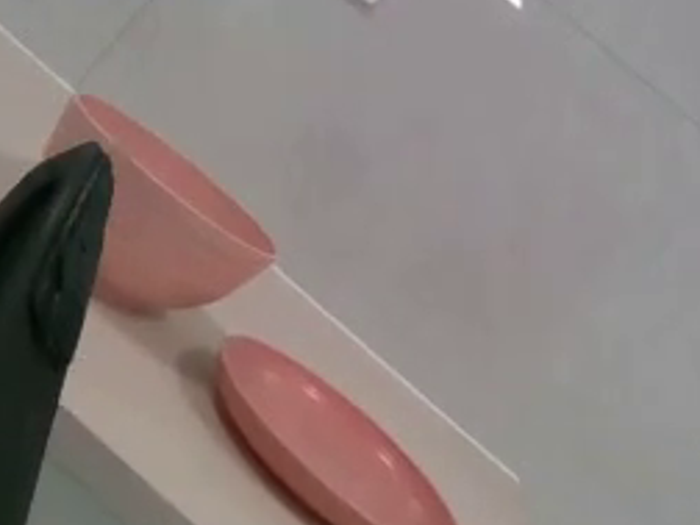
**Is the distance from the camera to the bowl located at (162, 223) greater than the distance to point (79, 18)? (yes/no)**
No

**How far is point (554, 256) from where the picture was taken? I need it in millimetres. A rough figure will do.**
Around 902 millimetres

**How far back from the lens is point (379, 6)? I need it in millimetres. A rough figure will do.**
Around 920 millimetres

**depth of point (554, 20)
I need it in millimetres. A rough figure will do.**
Around 887 millimetres

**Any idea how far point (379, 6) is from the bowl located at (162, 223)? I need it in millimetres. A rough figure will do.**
Around 546 millimetres

